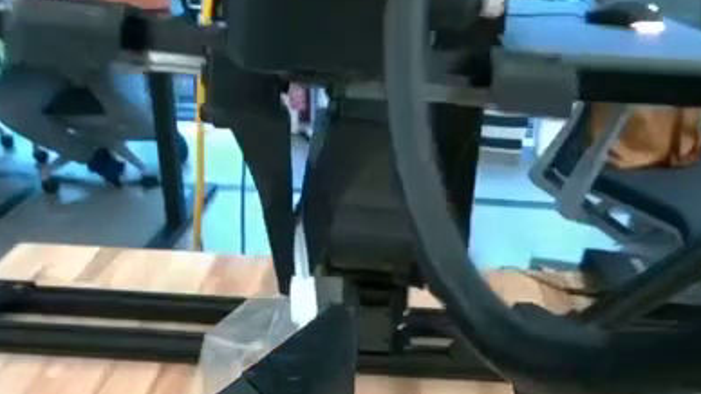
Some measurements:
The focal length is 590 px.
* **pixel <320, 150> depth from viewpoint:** 0.20m
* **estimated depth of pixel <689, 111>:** 1.41m
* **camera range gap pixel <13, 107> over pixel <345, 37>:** 2.06m
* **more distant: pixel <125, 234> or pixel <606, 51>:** pixel <125, 234>
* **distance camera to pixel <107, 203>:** 2.34m
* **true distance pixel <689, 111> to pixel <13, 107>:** 2.22m
